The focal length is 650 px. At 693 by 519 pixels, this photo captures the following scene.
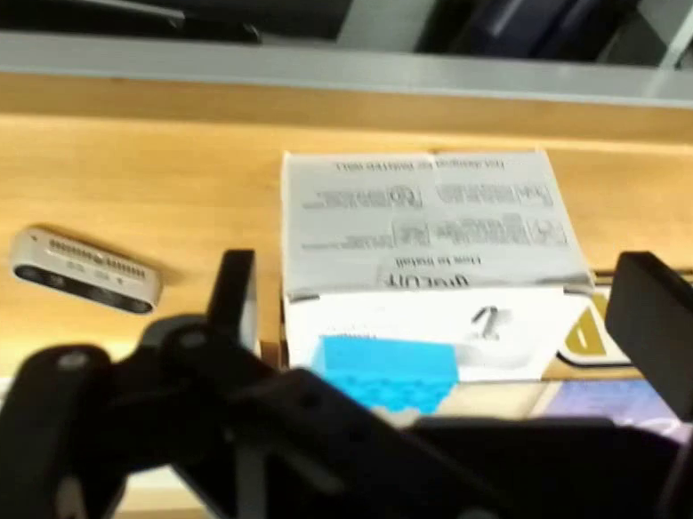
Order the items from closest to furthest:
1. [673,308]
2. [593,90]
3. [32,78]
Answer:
1. [673,308]
2. [32,78]
3. [593,90]

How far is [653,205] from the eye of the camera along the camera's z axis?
0.397m

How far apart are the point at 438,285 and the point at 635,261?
125 mm

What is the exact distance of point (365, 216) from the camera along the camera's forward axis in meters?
0.303

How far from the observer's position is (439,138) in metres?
0.340

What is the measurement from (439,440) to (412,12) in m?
0.367

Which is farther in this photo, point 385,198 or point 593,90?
point 593,90

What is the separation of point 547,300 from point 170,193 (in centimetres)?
19.9

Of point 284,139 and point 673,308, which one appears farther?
point 284,139

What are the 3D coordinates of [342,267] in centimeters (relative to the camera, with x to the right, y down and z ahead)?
(-0.2, 0.4, 28.1)

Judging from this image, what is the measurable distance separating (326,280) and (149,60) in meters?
0.169

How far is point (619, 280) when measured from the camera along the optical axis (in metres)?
0.162

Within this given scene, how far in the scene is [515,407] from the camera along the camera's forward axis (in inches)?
20.72

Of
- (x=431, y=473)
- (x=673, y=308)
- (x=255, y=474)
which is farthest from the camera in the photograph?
(x=673, y=308)

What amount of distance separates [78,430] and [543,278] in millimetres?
226

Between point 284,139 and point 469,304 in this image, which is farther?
point 284,139

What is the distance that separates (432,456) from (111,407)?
0.184 feet

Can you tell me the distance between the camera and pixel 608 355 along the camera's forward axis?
388mm

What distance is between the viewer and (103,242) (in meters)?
0.371

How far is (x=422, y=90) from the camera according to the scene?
0.364 m

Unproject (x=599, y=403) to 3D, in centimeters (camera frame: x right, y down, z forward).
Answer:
(19.1, 10.9, 50.6)

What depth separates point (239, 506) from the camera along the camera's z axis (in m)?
0.101

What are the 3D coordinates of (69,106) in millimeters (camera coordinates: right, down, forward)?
(-137, -76, 316)
